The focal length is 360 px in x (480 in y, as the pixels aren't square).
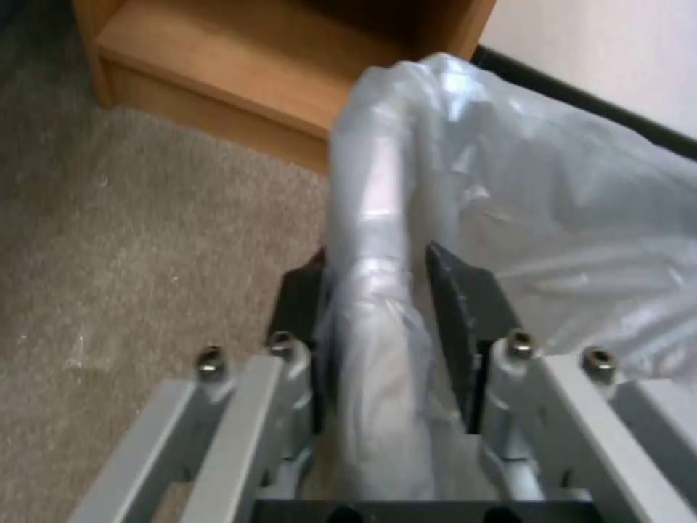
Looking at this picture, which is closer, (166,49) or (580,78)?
(166,49)

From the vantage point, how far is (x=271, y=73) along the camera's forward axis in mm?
431

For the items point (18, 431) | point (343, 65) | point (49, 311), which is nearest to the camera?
point (18, 431)

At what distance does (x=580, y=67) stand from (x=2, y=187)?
34.59 inches

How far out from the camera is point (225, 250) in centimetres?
38.8

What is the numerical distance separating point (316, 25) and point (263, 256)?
26.9 cm

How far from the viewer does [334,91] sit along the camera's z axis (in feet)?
1.474

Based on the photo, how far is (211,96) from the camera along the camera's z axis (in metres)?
0.410

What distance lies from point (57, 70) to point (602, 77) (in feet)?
2.895

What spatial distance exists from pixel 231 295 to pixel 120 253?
11.3 centimetres

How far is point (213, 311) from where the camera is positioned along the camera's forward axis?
357 mm

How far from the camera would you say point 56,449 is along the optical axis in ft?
0.913

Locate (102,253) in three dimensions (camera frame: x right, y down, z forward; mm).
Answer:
(-246, -7, 349)

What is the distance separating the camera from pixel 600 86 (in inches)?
27.22

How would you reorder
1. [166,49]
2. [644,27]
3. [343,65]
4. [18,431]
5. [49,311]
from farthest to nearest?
[644,27]
[343,65]
[166,49]
[49,311]
[18,431]

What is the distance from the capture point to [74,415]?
290 millimetres

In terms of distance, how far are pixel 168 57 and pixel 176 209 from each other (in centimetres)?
12.9

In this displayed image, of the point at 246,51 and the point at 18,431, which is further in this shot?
the point at 246,51

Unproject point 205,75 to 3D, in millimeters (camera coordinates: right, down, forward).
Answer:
(-164, -158, 399)

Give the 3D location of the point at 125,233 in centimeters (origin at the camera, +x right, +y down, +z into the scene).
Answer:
(-23.2, -2.2, 36.3)

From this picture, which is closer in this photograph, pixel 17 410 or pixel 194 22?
pixel 17 410

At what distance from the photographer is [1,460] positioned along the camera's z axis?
0.266 metres

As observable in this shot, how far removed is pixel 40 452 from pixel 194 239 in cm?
18.5
